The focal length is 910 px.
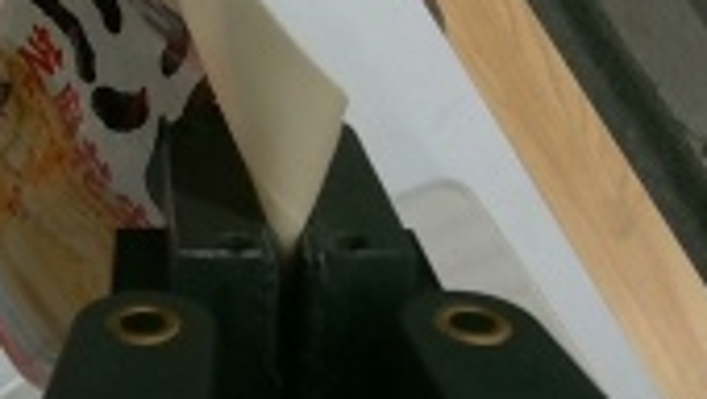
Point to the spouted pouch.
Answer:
[126, 76]

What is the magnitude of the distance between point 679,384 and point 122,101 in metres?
0.444

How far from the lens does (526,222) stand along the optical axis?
455 mm

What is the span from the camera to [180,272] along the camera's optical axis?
0.079 meters

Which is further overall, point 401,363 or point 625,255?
point 625,255

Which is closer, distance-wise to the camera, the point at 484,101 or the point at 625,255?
the point at 484,101

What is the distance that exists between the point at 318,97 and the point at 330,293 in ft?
0.068

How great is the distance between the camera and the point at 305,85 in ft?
0.294

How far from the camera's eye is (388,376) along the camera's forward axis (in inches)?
3.12

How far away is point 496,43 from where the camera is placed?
507 mm

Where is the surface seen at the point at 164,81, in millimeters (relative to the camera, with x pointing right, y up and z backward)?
(-23, 14, -108)

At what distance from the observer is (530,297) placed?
33.1 centimetres

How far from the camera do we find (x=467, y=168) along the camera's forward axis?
445 millimetres

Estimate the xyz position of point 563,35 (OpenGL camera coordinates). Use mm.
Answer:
(309, 252, -1439)

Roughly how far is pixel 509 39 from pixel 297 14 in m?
0.145

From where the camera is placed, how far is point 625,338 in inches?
18.58
